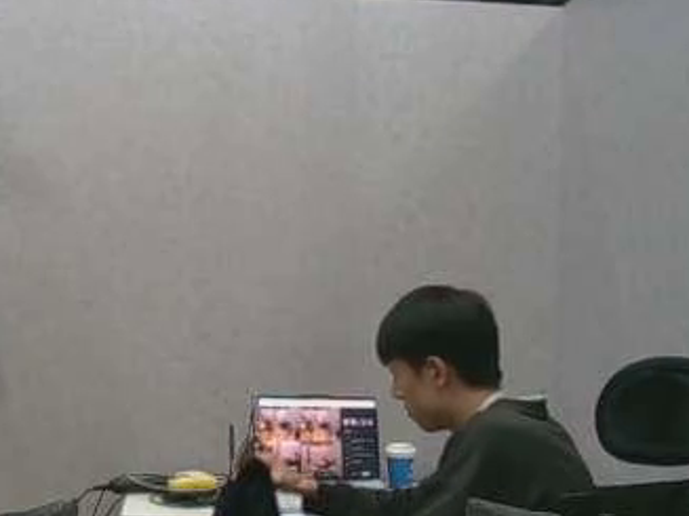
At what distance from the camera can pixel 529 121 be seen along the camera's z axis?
8.514 feet

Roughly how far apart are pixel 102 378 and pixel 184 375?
0.235 metres

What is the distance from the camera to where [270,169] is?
2430 millimetres

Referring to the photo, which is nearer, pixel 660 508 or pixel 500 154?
pixel 660 508

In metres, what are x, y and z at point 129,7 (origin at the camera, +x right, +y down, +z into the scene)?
(-0.626, -0.729, 2.397)

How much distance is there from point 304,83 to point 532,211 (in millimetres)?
777

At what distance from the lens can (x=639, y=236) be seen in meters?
2.152

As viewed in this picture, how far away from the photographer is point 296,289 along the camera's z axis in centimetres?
240.9

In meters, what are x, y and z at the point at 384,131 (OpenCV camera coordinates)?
(0.111, -0.370, 2.507)

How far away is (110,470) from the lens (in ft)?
7.387

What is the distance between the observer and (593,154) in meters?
2.407

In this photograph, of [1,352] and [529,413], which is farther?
[1,352]

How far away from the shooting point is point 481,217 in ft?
8.325

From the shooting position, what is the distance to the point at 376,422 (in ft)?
7.376

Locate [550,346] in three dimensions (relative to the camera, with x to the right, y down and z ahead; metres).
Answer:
(0.607, 0.267, 2.540)

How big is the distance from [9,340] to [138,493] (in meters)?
0.611

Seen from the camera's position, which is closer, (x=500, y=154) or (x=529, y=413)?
(x=529, y=413)

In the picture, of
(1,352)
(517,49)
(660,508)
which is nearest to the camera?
(660,508)

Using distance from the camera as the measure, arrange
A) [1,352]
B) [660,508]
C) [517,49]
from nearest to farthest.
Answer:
[660,508]
[1,352]
[517,49]

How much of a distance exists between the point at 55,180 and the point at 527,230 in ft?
4.577

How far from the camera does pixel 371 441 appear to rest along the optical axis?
2.228 meters

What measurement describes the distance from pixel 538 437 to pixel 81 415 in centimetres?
139.1

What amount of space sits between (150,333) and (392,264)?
736 millimetres
